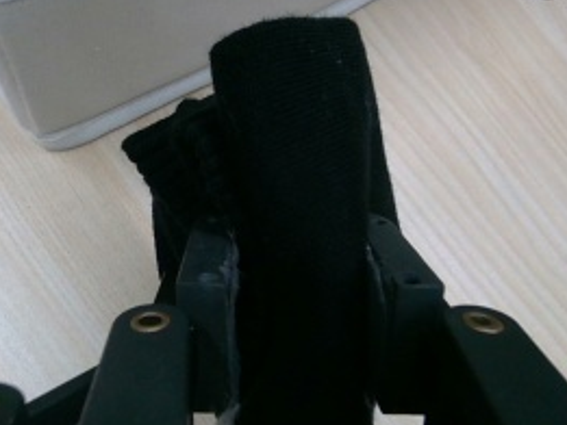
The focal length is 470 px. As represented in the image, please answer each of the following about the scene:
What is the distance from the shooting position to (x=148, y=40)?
0.177 metres

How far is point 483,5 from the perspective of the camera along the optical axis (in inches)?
12.63

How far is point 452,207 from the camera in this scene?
0.270 m

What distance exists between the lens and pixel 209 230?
0.304 feet

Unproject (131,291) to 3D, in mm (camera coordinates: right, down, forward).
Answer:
(-67, 35, 203)

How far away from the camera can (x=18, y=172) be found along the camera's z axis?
0.657 feet

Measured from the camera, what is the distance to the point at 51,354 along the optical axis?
18.6 centimetres

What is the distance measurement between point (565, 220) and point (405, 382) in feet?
0.859

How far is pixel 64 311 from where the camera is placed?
0.192 m

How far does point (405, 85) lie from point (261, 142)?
219 millimetres

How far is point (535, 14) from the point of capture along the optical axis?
33.5 centimetres

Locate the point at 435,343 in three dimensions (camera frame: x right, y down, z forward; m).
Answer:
(0.024, 0.021, 0.075)

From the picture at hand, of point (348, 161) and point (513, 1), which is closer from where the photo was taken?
point (348, 161)

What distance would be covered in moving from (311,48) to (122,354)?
0.061 meters

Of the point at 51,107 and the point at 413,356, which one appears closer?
the point at 413,356

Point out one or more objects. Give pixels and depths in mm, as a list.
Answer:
- black fabric strap [300, 176]: 85 mm

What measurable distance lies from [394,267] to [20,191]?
179 mm

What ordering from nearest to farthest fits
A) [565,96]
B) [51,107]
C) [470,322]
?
1. [470,322]
2. [51,107]
3. [565,96]
